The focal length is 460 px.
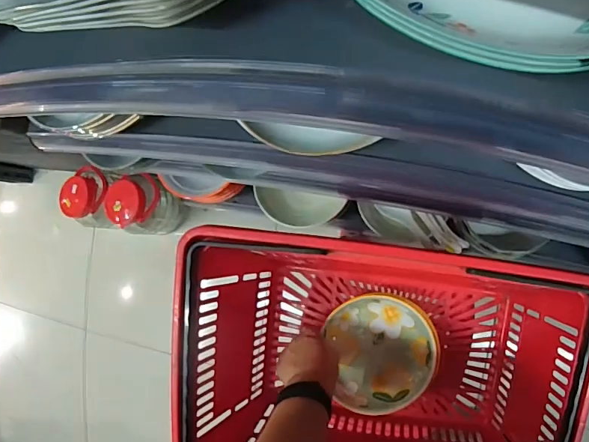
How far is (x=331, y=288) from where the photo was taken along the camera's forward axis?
727mm

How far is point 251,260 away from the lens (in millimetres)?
651

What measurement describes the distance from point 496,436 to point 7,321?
1.760 meters

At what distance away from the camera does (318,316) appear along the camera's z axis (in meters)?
0.736

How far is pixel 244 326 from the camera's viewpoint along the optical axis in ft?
2.113

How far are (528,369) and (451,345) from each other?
0.164 m

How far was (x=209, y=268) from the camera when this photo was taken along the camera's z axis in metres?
0.546

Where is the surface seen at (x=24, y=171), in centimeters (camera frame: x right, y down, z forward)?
(-105.0, -22.4, 155.2)

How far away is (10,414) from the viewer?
1.542 meters

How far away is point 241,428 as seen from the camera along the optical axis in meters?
0.624

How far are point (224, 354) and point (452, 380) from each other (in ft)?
1.234

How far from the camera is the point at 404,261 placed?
0.462 meters

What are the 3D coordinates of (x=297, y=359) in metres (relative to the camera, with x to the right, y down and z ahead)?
(0.001, 0.171, 0.556)

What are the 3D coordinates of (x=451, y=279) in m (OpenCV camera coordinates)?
(0.243, 0.089, 0.681)

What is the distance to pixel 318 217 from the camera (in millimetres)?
995
